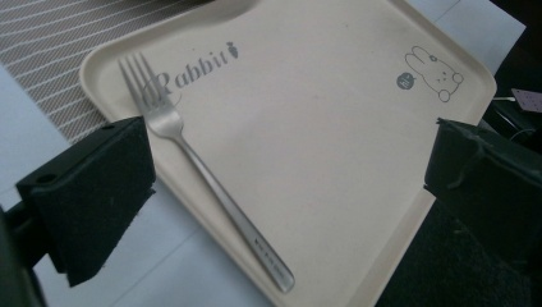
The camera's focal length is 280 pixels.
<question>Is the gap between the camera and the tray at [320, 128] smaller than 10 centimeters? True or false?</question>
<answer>false</answer>
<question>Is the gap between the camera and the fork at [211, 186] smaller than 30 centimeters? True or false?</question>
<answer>true</answer>
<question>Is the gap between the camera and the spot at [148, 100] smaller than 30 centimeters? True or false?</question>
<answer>true</answer>
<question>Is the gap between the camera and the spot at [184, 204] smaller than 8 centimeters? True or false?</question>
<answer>false</answer>
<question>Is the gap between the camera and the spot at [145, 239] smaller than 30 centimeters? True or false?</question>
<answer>true</answer>
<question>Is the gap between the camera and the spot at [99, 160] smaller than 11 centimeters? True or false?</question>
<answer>true</answer>
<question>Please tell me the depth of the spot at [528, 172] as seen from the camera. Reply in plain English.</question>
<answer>Close to 5.8 centimeters.</answer>
